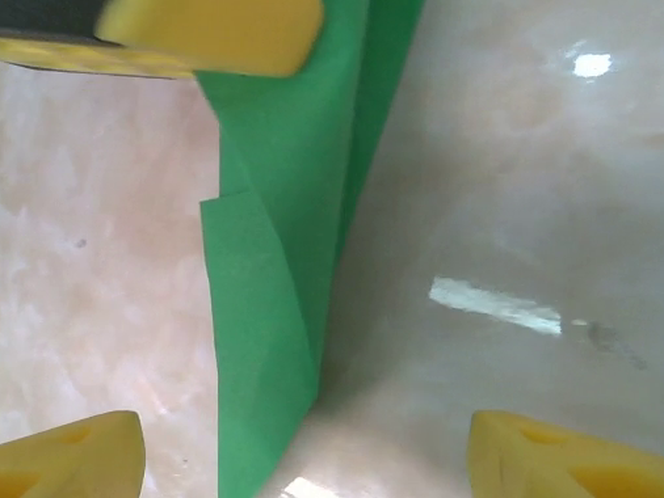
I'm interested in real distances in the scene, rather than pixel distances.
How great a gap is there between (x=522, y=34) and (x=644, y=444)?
98mm

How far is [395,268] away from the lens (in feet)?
0.449

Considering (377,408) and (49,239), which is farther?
(49,239)

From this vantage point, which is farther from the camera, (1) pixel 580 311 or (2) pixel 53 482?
(1) pixel 580 311

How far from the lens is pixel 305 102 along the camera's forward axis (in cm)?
10.1

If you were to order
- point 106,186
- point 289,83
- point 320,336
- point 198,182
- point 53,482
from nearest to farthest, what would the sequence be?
point 53,482
point 289,83
point 320,336
point 198,182
point 106,186

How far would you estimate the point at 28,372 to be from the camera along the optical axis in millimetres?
200

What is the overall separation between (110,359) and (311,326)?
0.299 ft

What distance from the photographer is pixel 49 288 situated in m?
0.200

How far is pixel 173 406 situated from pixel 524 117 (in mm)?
133

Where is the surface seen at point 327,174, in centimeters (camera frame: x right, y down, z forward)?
(-0.1, -1.5, 10.7)

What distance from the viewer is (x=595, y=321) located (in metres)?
0.115

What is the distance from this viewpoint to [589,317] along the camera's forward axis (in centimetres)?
11.6

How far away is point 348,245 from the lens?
5.66 inches

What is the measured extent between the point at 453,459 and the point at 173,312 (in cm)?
9.7

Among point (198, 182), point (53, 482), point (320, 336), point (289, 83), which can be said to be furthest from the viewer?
point (198, 182)

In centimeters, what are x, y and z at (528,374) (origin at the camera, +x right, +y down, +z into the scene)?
(4.4, 2.8, 12.0)

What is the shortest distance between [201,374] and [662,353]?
12.2 cm

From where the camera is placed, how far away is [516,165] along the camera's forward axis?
0.127 metres

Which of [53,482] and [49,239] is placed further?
[49,239]

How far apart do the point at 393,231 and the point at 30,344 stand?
157 millimetres

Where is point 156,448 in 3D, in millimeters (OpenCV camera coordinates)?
(-57, 65, 165)

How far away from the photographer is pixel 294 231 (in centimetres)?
11.0
